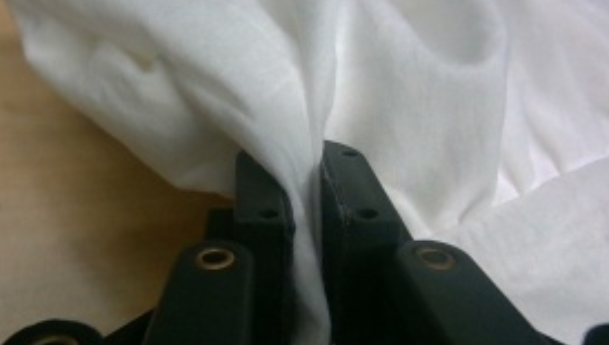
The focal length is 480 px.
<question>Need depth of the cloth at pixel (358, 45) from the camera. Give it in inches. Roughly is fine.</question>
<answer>Approximately 6 in</answer>
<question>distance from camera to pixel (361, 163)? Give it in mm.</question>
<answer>Approximately 100 mm</answer>
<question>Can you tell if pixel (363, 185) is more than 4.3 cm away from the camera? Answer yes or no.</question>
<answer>Yes</answer>
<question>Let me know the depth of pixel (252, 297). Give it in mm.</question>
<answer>Approximately 66 mm</answer>
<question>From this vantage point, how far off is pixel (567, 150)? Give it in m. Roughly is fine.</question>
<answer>Approximately 0.24 m</answer>
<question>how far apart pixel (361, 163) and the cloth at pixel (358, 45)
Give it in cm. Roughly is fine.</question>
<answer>Approximately 6 cm</answer>
